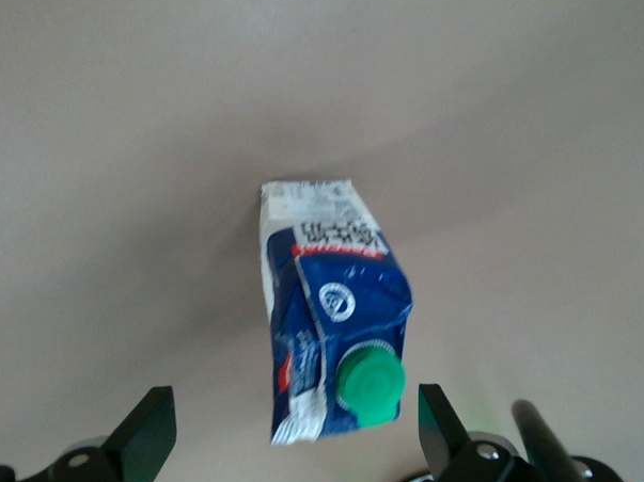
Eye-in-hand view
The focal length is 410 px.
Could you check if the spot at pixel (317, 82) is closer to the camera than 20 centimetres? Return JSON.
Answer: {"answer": false}
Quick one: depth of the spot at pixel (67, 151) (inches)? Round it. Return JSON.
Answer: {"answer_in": 12}
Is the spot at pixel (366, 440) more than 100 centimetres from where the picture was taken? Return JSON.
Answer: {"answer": false}
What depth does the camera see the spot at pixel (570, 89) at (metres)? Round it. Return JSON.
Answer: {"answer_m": 0.35}
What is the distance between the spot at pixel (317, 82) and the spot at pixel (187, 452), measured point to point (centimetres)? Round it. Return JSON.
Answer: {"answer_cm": 41}
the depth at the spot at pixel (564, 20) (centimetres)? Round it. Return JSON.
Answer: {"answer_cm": 32}
